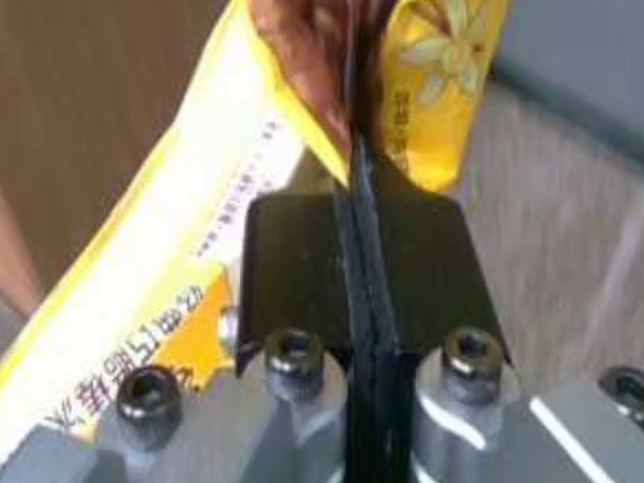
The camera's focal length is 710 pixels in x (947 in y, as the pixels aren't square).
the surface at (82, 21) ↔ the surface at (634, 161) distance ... 0.359m
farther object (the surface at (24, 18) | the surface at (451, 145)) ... The surface at (24, 18)
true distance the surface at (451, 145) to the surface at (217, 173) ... 0.051m
